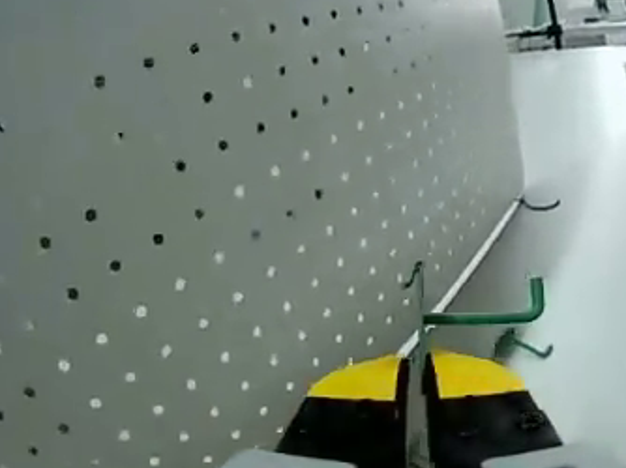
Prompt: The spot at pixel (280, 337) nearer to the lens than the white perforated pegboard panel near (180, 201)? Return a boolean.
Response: False

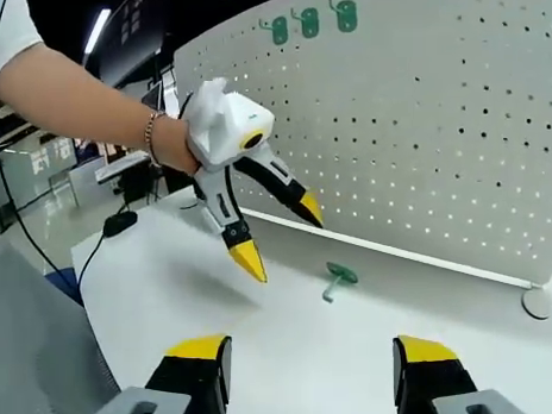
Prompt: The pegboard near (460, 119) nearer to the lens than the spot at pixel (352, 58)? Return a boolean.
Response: True

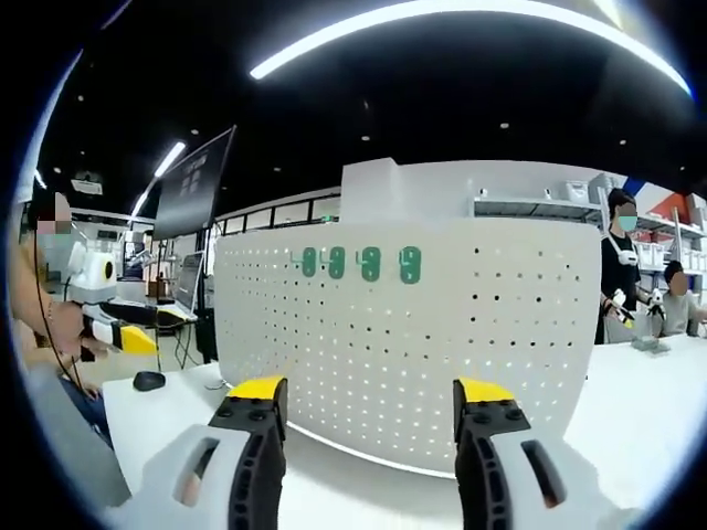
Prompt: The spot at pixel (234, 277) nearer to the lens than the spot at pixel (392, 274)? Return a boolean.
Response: False

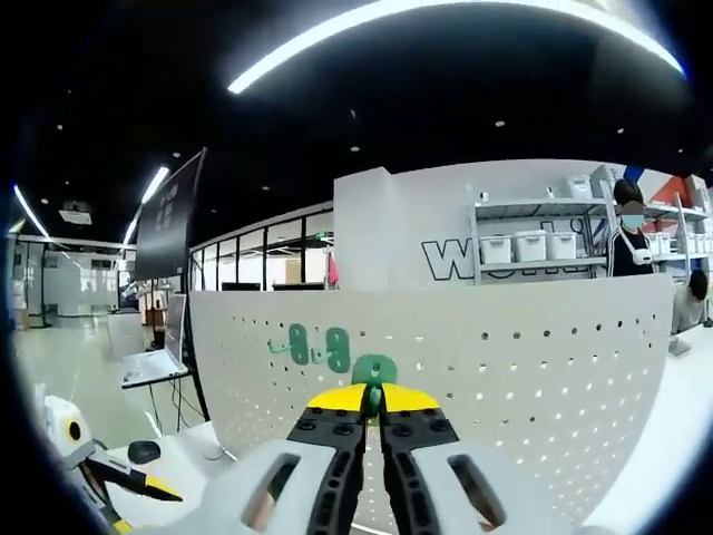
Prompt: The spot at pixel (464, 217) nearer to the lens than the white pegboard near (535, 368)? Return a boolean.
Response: False

